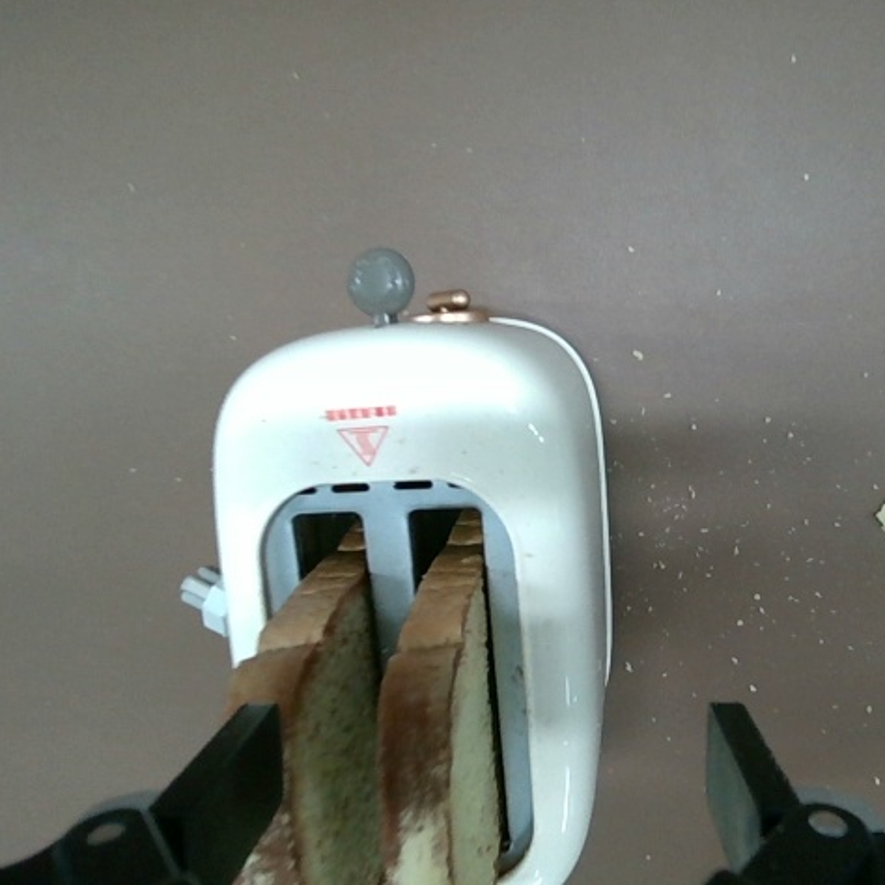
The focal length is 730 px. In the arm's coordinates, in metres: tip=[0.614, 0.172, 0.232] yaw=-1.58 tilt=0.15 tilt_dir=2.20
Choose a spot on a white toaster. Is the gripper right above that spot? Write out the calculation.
White toaster: pixel (428, 551)
Spot straight below the gripper: (539, 589)
Offset right in the image ≈ -0.043 m
Offset up in the image ≈ 0.008 m
Image right, in the arm's axes = (cos(yaw), sin(yaw)) = (cos(-1.58), sin(-1.58)) = (-0.009, -1.000)
Image up, in the arm's axes = (-sin(yaw), cos(yaw)) = (1.000, -0.009)
Move = offset right * image right + offset up * image up = -0.043 * (-0.009, -1.000) + 0.008 * (1.000, -0.009) = (0.008, 0.043) m
New position = tip + move = (0.614, 0.172) + (0.008, 0.043) = (0.622, 0.215) m
Length of the move = sqrt(0.008^2 + 0.043^2) = 0.044 m
Lined up (within 0.02 m)? 0.044 >= 0.02, so no
